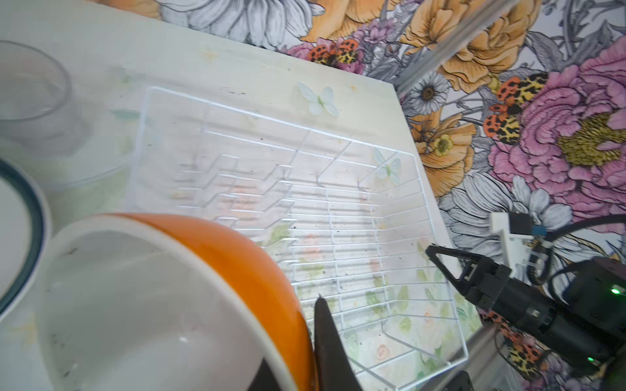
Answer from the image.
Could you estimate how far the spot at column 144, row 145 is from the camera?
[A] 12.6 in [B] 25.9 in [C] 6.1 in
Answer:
A
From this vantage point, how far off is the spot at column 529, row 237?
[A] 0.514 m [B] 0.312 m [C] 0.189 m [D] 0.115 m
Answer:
B
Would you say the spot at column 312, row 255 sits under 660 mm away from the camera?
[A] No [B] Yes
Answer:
B
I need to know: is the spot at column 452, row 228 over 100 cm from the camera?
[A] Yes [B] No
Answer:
B
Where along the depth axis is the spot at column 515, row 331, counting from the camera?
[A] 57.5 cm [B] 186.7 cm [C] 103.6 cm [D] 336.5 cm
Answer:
A
